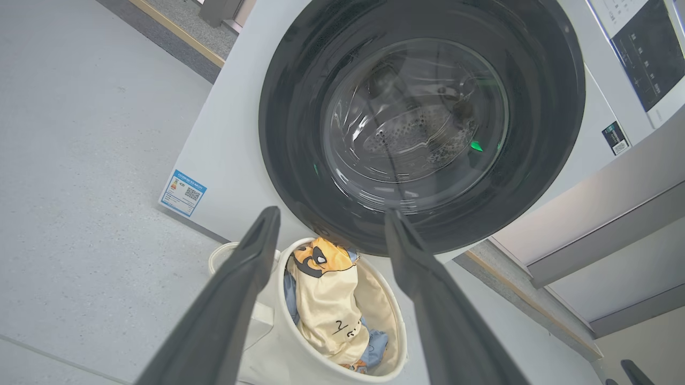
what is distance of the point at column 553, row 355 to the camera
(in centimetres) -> 162.0 cm
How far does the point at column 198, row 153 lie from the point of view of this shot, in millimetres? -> 485 mm
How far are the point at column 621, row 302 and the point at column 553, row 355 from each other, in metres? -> 1.050 m
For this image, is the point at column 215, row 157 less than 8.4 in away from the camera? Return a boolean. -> False
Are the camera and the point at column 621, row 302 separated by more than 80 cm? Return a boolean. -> True
